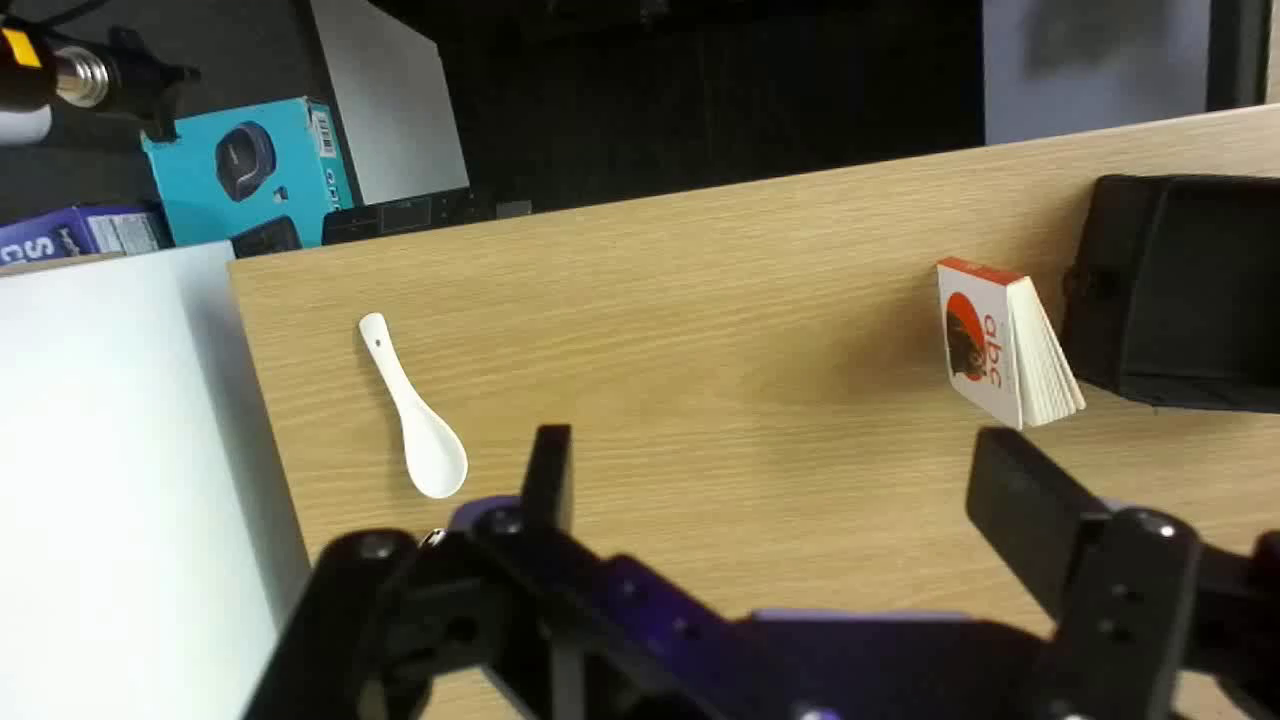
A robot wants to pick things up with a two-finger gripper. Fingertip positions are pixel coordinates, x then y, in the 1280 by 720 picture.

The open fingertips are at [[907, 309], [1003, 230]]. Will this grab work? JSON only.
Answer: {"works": false, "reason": "slips"}

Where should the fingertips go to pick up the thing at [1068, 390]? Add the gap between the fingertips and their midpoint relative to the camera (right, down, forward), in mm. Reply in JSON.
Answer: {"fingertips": [[993, 411], [1028, 269]], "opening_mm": 90, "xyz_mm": [227, -13, 449]}

